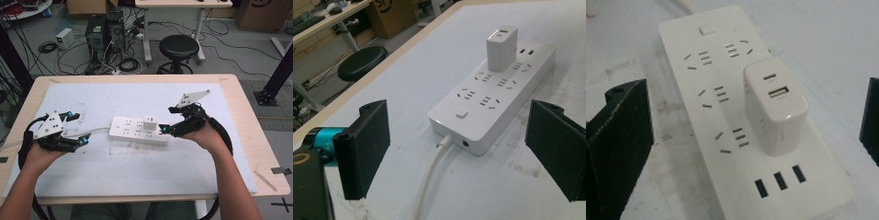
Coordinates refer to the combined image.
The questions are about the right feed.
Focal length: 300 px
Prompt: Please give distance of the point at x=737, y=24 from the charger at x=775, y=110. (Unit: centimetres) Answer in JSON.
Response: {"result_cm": 13.6}

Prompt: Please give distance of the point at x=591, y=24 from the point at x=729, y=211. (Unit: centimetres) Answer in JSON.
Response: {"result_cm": 26.4}

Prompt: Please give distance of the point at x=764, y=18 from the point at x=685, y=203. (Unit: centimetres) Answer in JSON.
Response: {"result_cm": 22.0}

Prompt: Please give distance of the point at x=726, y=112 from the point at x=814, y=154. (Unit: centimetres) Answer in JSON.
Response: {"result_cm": 7.2}

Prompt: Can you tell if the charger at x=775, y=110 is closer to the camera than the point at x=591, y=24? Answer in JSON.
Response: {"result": true}

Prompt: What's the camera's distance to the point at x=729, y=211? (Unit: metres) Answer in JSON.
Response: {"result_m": 0.186}

